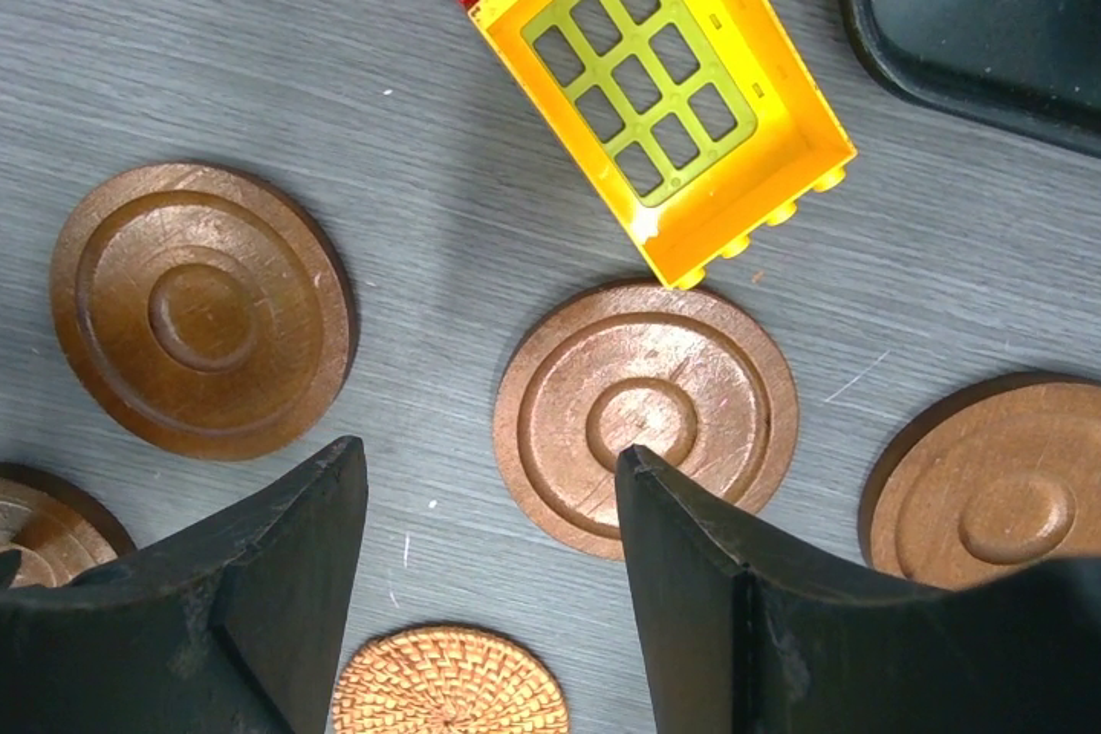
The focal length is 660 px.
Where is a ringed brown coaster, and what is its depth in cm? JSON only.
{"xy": [202, 305], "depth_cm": 23.7}
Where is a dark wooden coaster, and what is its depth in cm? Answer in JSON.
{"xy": [1013, 482], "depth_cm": 24.3}
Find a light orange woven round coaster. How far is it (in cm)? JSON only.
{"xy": [436, 679], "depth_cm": 29.0}
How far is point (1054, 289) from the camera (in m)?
0.22
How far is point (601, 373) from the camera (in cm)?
23.6
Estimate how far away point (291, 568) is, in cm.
9.7
